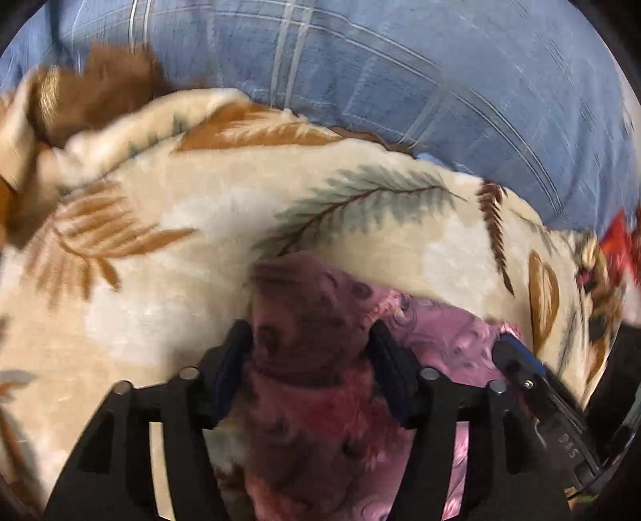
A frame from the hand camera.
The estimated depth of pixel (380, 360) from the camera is 9.5 cm.
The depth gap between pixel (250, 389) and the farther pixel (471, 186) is 12.5 cm.
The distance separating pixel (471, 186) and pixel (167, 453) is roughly 31.1 cm.
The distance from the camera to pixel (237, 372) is 9.1 cm.
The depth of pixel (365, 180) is 16.1 cm.
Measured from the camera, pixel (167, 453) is 4.3 cm away.
